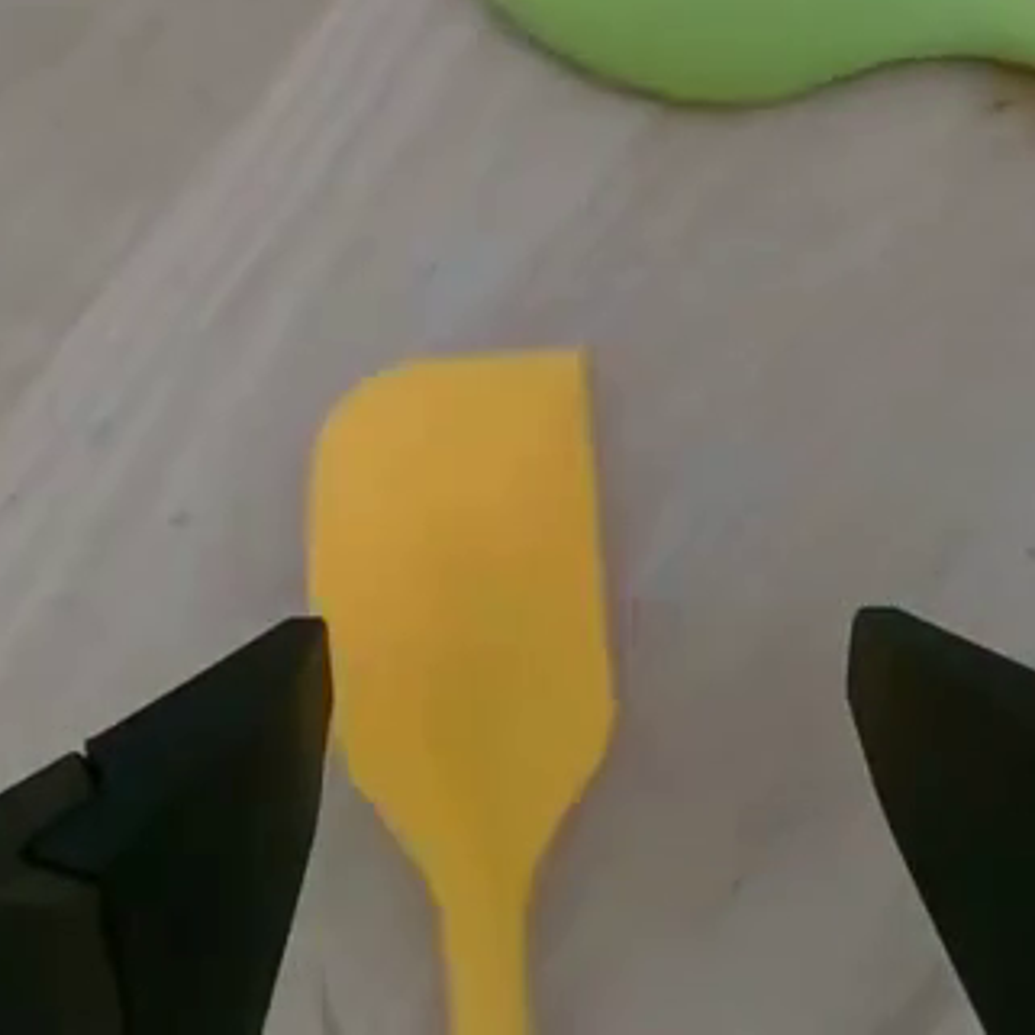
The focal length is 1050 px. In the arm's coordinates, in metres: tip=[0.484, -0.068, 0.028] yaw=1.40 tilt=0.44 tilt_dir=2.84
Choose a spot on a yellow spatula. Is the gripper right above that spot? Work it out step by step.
Yellow spatula: pixel (462, 601)
Spot straight below the gripper: (552, 630)
Offset right in the image ≈ -0.012 m
Offset up in the image ≈ 0.004 m
Image right, in the arm's axes = (cos(yaw), sin(yaw)) = (cos(1.40), sin(1.40)) = (0.170, 0.985)
Image up, in the arm's axes = (-sin(yaw), cos(yaw)) = (-0.985, 0.170)
Move = offset right * image right + offset up * image up = -0.012 * (0.170, 0.985) + 0.004 * (-0.985, 0.170) = (-0.006, -0.011) m
New position = tip + move = (0.484, -0.068) + (-0.006, -0.011) = (0.478, -0.079) m
Length of the move = sqrt((-0.006)^2 + (-0.011)^2) = 0.013 m
Lined up (within 0.02 m)? 0.013 < 0.02, so yes
